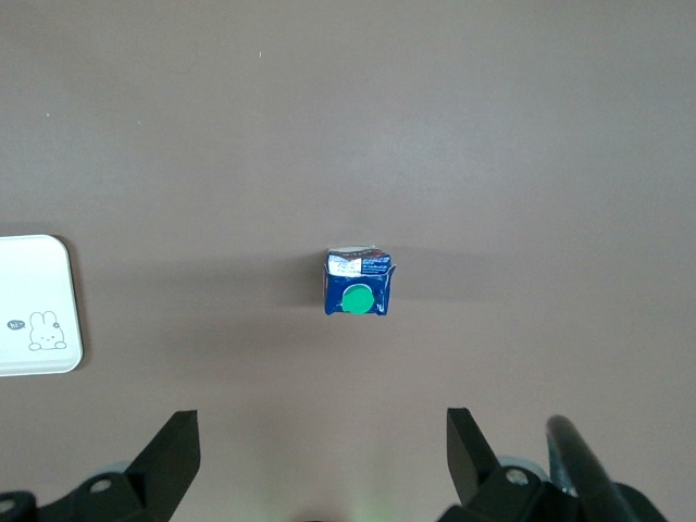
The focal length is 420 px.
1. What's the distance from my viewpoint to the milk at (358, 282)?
44.6 cm
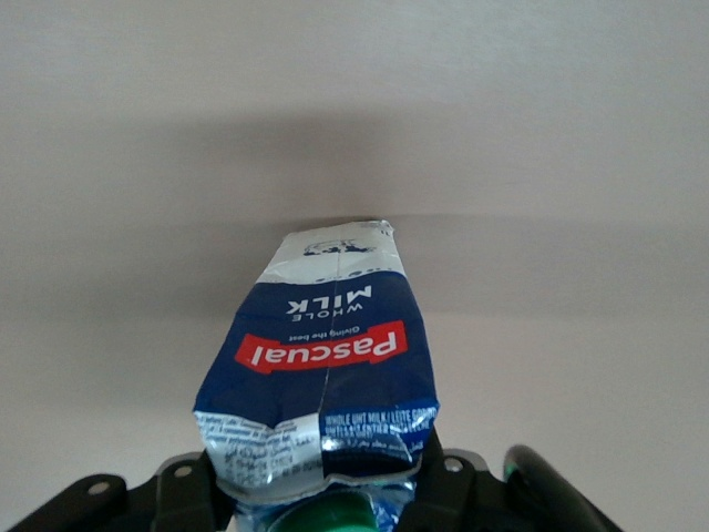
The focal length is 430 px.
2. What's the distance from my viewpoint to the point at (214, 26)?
27.4 cm
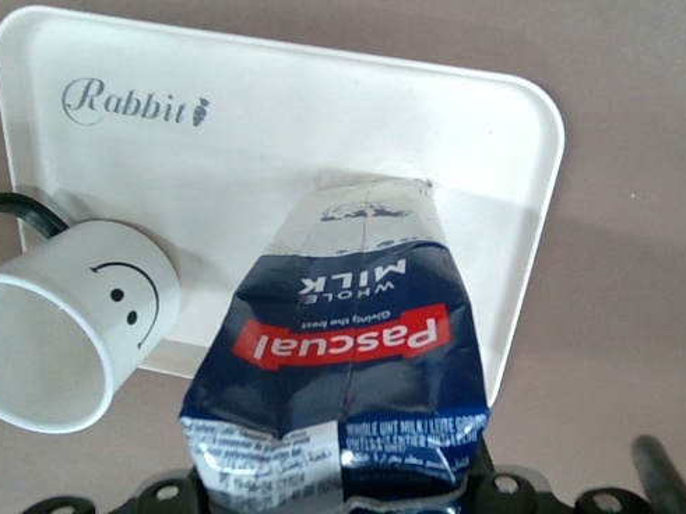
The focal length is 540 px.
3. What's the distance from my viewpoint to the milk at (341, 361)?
12.0 cm
